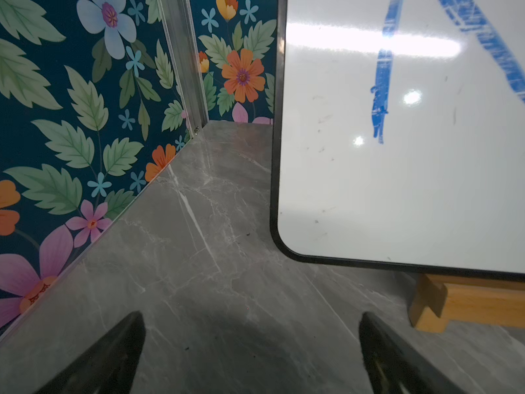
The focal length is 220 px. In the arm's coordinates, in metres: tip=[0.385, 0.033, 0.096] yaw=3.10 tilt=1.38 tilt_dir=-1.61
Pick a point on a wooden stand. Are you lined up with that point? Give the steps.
Wooden stand: at (515, 304)
Where the gripper would land if lowered straight down: (260, 385)
Error right in the image ≈ 0.138 m
Error up in the image ≈ 0.016 m
Image right, in the arm's axes = (cos(yaw), sin(yaw)) = (cos(3.10), sin(3.10)) = (-0.999, 0.042)
Image up, in the arm's axes = (-sin(yaw), cos(yaw)) = (-0.042, -0.999)
Move = error right × image right + error up × image up = 0.138 × (-0.999, 0.042) + 0.016 × (-0.042, -0.999) = (-0.139, -0.010) m
New position = tip + move = (0.385, 0.033) + (-0.139, -0.010) = (0.246, 0.023) m
Distance to move = √((-0.139)² + (-0.010)²) = 0.139 m
Lined up (within 0.02 m)? 0.139 ≥ 0.02, so no
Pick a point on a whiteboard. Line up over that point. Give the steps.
Whiteboard: at (463, 194)
Where the gripper would land if lowered straight down: (260, 385)
Error right in the image ≈ 0.121 m
Error up in the image ≈ 0.056 m
Image right, in the arm's axes = (cos(yaw), sin(yaw)) = (cos(3.10), sin(3.10)) = (-0.999, 0.042)
Image up, in the arm's axes = (-sin(yaw), cos(yaw)) = (-0.042, -0.999)
Move = error right × image right + error up × image up = 0.121 × (-0.999, 0.042) + 0.056 × (-0.042, -0.999) = (-0.123, -0.051) m
New position = tip + move = (0.385, 0.033) + (-0.123, -0.051) = (0.262, -0.018) m
Distance to move = √((-0.123)² + (-0.051)²) = 0.133 m
Already lined up (within 0.02 m)? 0.133 ≥ 0.02, so no
